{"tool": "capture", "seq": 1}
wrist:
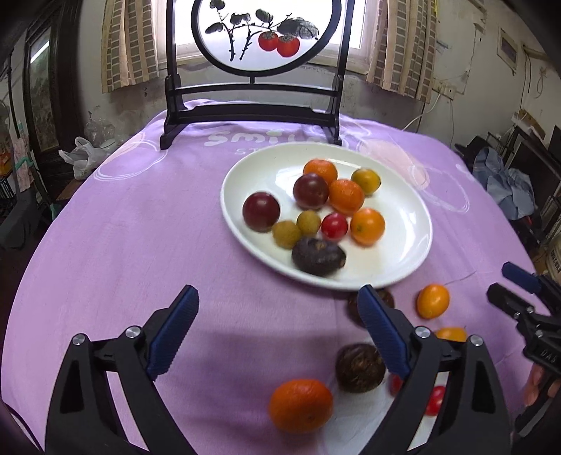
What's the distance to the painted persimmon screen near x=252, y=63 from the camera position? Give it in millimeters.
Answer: about 317 millimetres
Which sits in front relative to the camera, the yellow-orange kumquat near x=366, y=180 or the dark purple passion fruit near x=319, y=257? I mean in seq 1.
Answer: the dark purple passion fruit
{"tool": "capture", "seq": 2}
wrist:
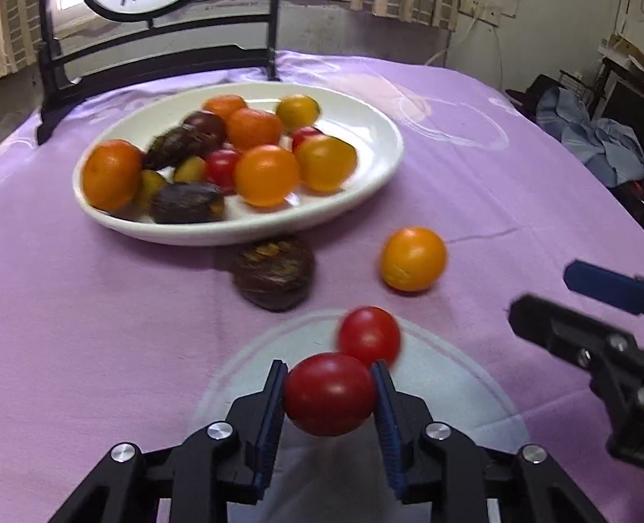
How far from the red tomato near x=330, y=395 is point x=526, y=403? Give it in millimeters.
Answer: about 113 millimetres
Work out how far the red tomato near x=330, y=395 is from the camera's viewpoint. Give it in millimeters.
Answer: about 94 millimetres
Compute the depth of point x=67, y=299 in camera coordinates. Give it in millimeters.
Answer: about 146 millimetres
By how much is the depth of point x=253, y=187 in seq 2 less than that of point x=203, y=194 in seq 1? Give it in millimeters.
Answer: 83 millimetres
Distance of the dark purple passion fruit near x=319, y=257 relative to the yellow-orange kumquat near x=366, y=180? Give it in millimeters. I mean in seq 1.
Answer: about 150 millimetres
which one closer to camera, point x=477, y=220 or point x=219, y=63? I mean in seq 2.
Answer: point x=477, y=220
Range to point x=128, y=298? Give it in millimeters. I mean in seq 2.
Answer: about 153 millimetres
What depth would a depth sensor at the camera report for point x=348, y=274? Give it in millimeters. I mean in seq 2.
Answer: about 179 millimetres
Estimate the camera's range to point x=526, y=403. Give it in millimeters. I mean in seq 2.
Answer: about 130 millimetres
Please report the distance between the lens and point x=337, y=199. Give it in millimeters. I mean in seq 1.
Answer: about 235 millimetres
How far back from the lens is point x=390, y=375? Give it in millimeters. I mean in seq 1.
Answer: about 133 millimetres
